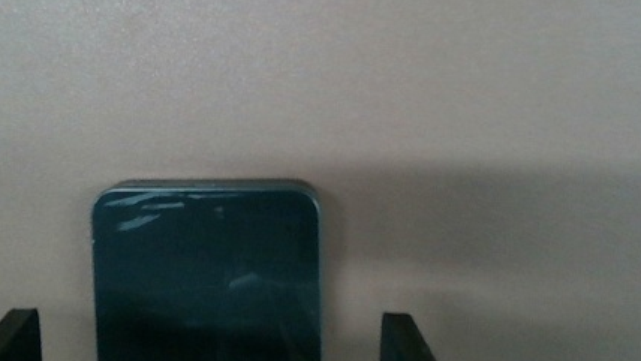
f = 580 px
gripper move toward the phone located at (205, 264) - Left by 0.4 centimeters; up by 1.2 centimeters; forward by 1.6 centimeters.
